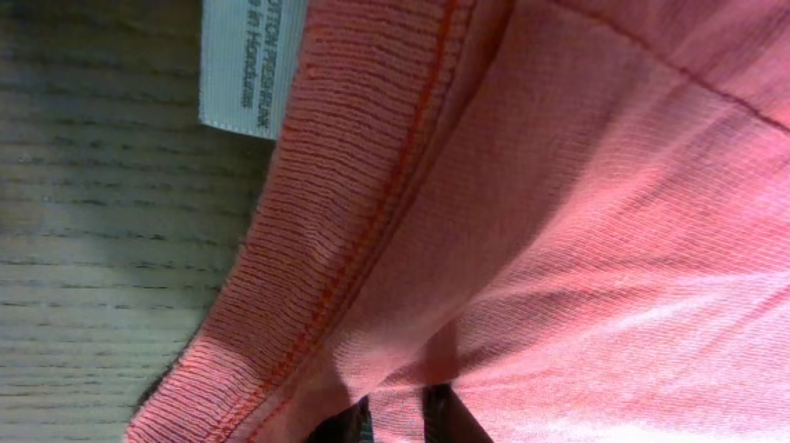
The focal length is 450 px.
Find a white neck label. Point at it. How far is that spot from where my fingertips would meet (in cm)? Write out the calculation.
Where the fingertips would meet: at (392, 407), depth ≈ 9.5 cm
White neck label: at (235, 62), depth ≈ 5.4 cm
Forward = object depth - fingertip depth = 5.4 - 9.5 = -4.1 cm
Right of the fingertips ≈ -1.9 cm
Down from the fingertips ≈ -5.6 cm
Total distance = √(forward² + right² + down²) = √((-4.1)² + (-1.9)² + (-5.6)²) = 7.2 cm
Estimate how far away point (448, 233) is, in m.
0.069
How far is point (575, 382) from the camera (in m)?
0.096
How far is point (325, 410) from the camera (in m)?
0.084
